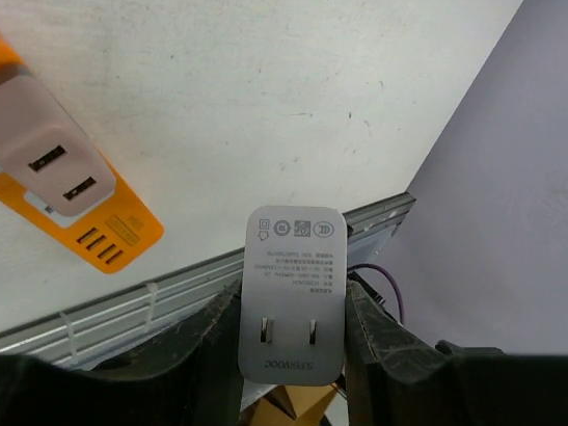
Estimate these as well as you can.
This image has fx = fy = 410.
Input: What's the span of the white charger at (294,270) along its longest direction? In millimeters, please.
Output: Somewhere around 55 millimeters.
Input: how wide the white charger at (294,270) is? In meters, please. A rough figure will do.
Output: 0.03 meters or so.
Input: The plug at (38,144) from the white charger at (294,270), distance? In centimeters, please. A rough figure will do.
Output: Roughly 10 centimeters in a straight line.
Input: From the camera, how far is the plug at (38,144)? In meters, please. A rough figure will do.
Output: Looks like 0.14 meters.
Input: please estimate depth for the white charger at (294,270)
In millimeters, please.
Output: Roughly 129 millimeters.
